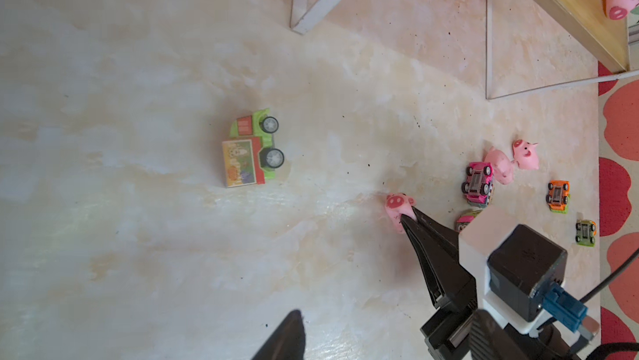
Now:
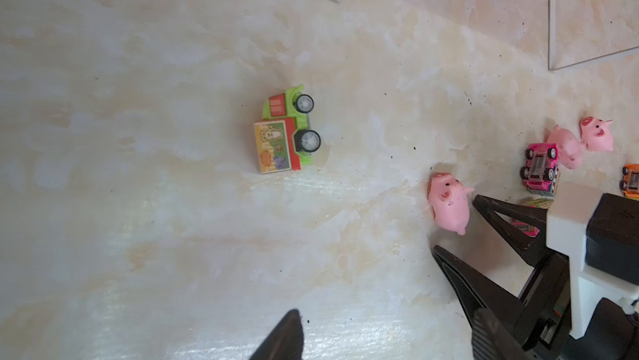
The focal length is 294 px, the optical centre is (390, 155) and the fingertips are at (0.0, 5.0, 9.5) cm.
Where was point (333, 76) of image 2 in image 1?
[296, 99]
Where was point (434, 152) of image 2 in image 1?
[386, 169]
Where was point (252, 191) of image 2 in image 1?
[216, 203]
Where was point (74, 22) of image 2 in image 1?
[47, 42]
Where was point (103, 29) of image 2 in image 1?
[76, 50]
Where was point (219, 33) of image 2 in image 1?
[190, 58]
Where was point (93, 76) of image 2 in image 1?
[63, 94]
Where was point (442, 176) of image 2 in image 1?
[393, 190]
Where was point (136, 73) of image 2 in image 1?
[107, 92]
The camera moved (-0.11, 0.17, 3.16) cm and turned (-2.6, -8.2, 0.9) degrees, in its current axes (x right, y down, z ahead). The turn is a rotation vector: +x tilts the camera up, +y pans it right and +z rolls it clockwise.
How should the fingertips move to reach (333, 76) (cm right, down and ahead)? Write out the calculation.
Same point in image 1: (296, 99)
Lens distortion: small
Without the rotation = (296, 99) rotated by (2.6, 8.2, -0.9) degrees = (339, 88)
Shift in y = 88 − 76 = 12 px
Pixels from centre = 88 − 155 = -67 px
Depth = (focal length × move down − pixels from centre × move ahead) / shift = (294 × 0.17 − (-67) × 3.16) / 12 = (49.98 − (-211.72)) / 12 = 261.7 / 12 = 21.8 cm
Right of the camera ≈ -4.2 cm
Down from the camera ≈ -5.4 cm
From the fingertips = (right, down, depth) − fingertips = (-4.2, -5.4, 21.8) − (0.0, 5.0, 9.5) = (-4.2, -10.4, 12.3) cm
Between the fingers? no
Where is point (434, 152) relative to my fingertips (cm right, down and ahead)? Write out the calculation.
Same point in image 1: (386, 169)
Lens distortion: small
Without the rotation = (386, 169) rotated by (2.6, 8.2, -0.9) degrees = (428, 155)
Shift in x = 428 − 434 = -6 px, too small to triangulate
Estimated depth ≈ 26.8 cm
Right of the camera = (x − centre x) × depth / focal length = (434 − 390) × 26.8 / 294 = 4.0 cm
Down from the camera = (y − centre y) × depth / focal length = (152 − 155) × 26.8 / 294 = -0.3 cm
From the fingertips = (right, down, depth) − fingertips = (4.0, -0.3, 26.8) − (0.0, 5.0, 9.5) = (4.0, -5.3, 17.3) cm
Between the fingers? no
